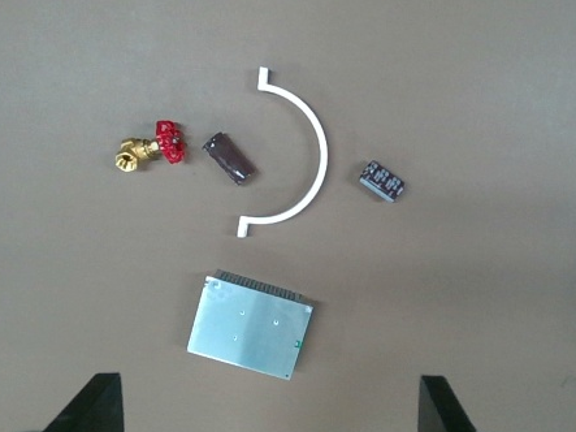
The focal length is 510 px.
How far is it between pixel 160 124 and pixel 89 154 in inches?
4.34

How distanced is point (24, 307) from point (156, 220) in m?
0.208

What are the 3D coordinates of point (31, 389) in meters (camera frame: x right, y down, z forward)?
(-0.335, 0.227, 0.665)

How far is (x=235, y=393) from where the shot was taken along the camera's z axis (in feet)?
2.154

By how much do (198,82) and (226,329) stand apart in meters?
0.294

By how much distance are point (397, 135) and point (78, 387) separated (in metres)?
0.518

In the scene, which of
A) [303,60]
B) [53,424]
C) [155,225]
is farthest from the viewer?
[155,225]

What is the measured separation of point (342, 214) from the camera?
613mm

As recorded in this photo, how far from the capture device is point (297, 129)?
23.59 inches

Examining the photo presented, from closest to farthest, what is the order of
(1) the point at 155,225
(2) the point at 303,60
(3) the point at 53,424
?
(3) the point at 53,424
(2) the point at 303,60
(1) the point at 155,225

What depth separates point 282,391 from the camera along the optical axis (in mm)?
654

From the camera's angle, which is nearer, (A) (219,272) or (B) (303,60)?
(B) (303,60)

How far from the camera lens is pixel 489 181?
60.1 centimetres

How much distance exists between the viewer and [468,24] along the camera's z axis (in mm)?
572

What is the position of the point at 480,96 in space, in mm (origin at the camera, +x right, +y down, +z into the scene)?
(227, -140, 585)

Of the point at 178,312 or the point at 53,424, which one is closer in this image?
the point at 53,424

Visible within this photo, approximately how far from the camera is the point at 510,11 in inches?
22.36

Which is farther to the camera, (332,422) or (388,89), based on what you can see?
(332,422)

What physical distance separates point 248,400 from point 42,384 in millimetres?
271

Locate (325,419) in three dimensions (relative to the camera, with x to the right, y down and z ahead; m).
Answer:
(0.050, 0.266, 0.658)

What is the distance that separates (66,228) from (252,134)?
0.259 m

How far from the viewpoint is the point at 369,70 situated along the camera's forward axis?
585mm

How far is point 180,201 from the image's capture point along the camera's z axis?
0.618 metres
